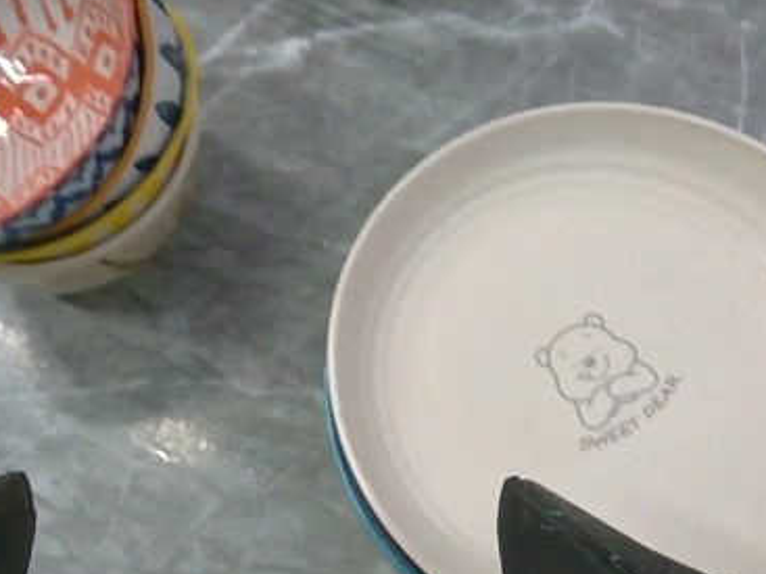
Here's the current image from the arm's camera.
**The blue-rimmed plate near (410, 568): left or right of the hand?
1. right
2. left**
1.

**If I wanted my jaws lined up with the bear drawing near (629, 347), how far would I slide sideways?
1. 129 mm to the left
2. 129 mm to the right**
2.

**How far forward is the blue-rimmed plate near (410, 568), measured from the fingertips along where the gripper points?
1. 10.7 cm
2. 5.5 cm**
2.

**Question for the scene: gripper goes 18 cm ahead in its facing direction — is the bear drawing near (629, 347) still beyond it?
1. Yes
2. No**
2.

